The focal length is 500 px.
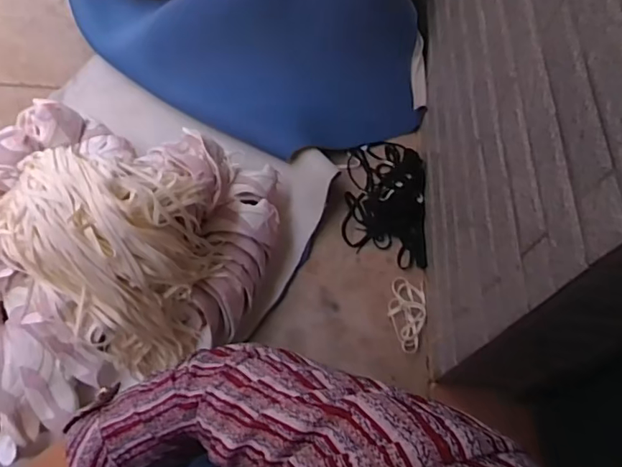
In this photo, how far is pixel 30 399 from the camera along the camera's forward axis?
82.5cm

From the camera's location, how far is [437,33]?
1.20m

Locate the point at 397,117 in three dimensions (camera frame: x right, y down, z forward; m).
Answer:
(0.221, -0.297, 1.277)

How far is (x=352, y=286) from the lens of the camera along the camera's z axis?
1.07 m

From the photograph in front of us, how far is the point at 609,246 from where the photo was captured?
1.521ft

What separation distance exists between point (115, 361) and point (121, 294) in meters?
0.15

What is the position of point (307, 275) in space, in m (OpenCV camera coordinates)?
(-0.007, 0.091, 1.077)

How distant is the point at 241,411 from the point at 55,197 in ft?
1.69

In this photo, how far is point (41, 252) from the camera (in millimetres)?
695

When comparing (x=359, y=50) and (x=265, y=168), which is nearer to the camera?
(x=265, y=168)

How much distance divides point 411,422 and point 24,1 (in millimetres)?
1681

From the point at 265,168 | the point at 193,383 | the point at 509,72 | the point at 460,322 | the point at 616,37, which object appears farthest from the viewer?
the point at 265,168

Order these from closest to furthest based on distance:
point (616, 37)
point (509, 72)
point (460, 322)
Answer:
1. point (616, 37)
2. point (509, 72)
3. point (460, 322)

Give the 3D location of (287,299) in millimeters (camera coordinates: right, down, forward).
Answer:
(-49, 140, 1051)

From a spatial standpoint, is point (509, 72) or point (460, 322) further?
point (460, 322)

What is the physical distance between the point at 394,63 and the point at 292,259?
566 mm

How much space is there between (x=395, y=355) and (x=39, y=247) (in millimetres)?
668

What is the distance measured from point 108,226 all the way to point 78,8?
989mm

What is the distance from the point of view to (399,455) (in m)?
0.22

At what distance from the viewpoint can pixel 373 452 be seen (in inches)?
8.86

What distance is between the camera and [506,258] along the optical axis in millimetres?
680

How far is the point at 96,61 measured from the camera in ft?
4.57

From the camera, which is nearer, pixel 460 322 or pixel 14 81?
pixel 460 322
